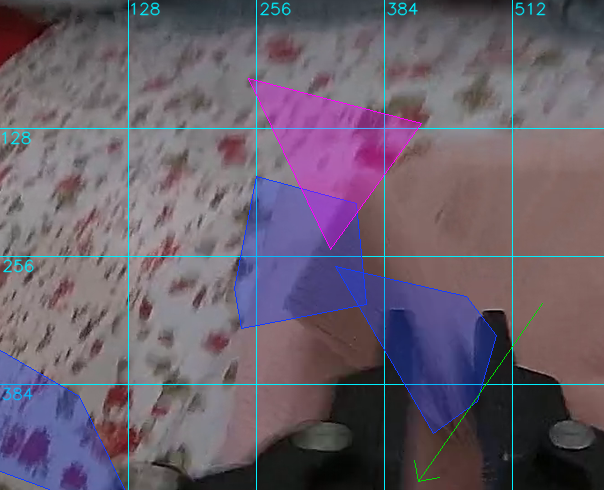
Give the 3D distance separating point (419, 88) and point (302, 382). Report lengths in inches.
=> I get 7.9 in.
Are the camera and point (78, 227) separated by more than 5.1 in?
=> Yep.
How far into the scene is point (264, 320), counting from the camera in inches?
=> I'd estimate 7.6 in.
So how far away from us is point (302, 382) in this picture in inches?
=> 6.7 in.
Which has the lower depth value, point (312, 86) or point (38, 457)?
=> Closer: point (38, 457)
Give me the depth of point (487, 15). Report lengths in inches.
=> The camera is 13.2 in from point (487, 15).
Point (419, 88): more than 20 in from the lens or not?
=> Nope.
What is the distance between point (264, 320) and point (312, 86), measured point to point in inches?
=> Estimated: 7.6 in.
